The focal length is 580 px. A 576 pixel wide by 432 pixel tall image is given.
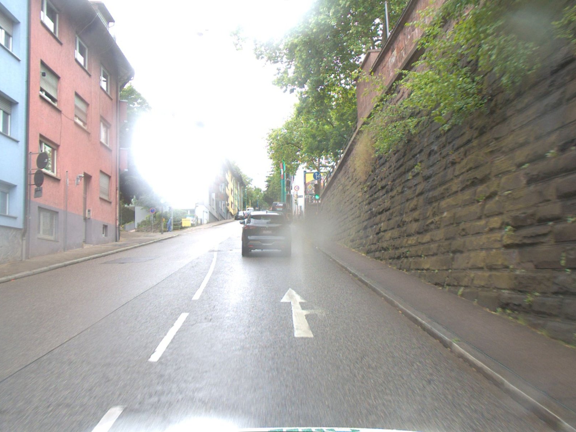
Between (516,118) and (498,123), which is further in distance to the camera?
(498,123)

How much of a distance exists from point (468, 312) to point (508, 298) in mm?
721

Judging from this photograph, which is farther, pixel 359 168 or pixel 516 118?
pixel 359 168

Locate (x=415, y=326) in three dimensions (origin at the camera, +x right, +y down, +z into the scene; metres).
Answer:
(1.81, 1.49, 8.24)

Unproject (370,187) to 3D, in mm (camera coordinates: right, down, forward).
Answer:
(3042, -986, 21294)

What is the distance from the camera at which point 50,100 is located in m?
23.2

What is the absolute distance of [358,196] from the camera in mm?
24108

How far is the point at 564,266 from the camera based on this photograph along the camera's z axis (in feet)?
22.4

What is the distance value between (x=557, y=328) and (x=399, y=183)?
10.1 meters

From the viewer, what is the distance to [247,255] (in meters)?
20.3

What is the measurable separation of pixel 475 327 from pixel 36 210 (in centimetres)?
1816

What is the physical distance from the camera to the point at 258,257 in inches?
810

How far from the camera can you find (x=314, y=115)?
39.7m

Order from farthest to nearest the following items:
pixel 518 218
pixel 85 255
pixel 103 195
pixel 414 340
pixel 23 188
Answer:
pixel 103 195
pixel 85 255
pixel 23 188
pixel 518 218
pixel 414 340

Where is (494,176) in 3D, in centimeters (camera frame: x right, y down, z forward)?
(338, -62, 953)

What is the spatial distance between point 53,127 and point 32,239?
4.89 metres

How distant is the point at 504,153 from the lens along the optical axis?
9.23 m

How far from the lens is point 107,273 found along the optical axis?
634 inches

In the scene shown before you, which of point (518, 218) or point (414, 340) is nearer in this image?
point (414, 340)

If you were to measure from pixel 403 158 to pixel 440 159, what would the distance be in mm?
3753

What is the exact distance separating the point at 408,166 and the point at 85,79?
17938mm

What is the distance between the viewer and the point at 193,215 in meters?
68.9

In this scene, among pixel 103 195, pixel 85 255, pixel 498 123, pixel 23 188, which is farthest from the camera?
pixel 103 195
